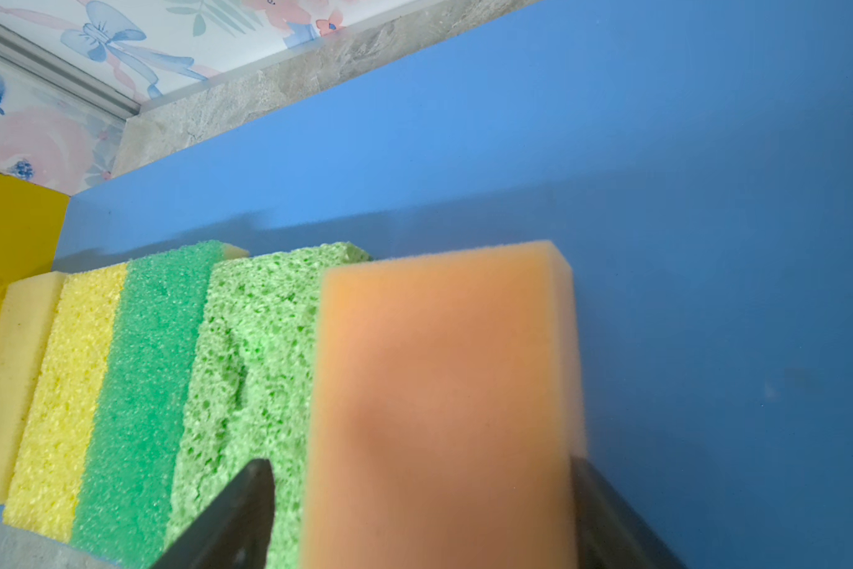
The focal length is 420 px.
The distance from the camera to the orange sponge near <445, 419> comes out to 9.8 centimetres.
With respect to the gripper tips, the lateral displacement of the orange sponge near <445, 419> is 0.8 centimetres to the right.
